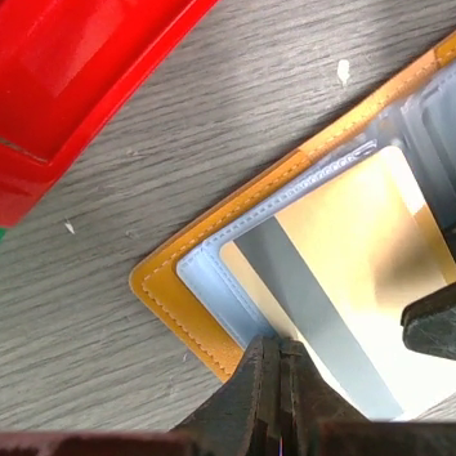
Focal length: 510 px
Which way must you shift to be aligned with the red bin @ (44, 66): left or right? Left.
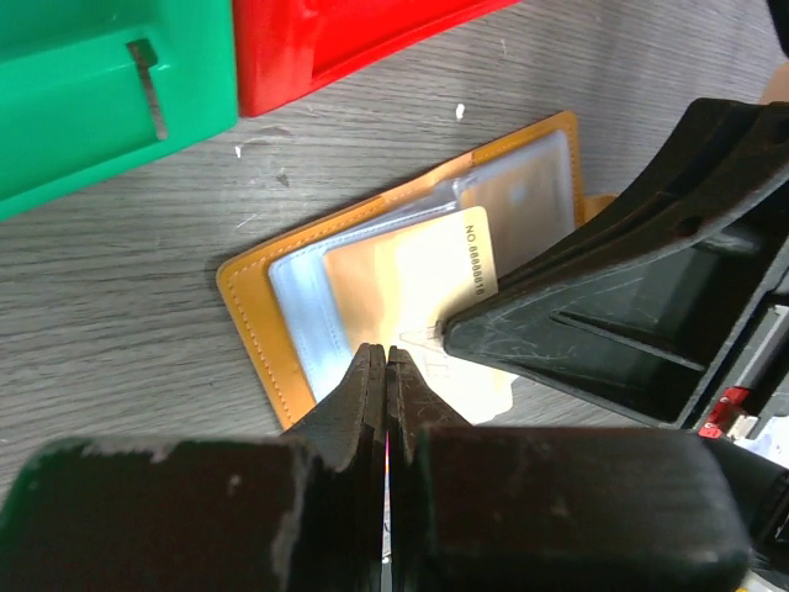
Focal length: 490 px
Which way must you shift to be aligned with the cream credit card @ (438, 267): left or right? Right.
